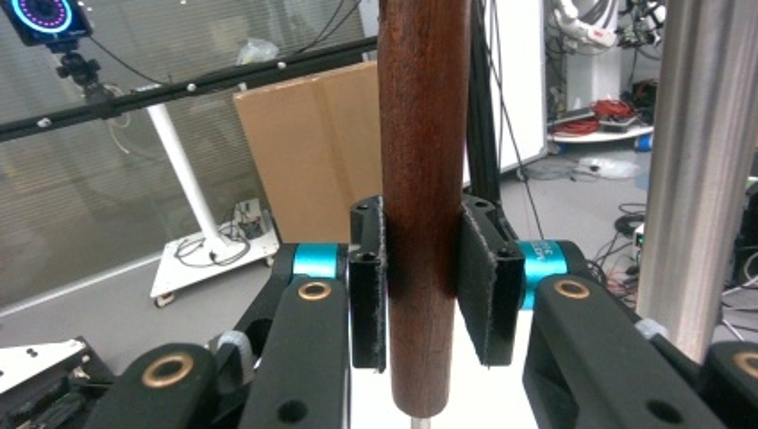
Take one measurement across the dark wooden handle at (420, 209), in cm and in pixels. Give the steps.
Physical size: about 1.8 cm
Endpoints: (385, 209), (458, 209)
Apparent size = 458 - 385 = 73 px
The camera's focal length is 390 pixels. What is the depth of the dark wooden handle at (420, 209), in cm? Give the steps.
Distance = focal length * physical size / apparent size = 390 * 1.8 / 73 = 9.6 cm
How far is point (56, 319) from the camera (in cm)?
209.5
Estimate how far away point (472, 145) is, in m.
1.40
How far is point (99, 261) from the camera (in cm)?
242.9
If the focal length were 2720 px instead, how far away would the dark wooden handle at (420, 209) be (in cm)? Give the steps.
Distance = focal length * physical size / apparent size = 2720 * 1.8 / 73 = 67.1 cm
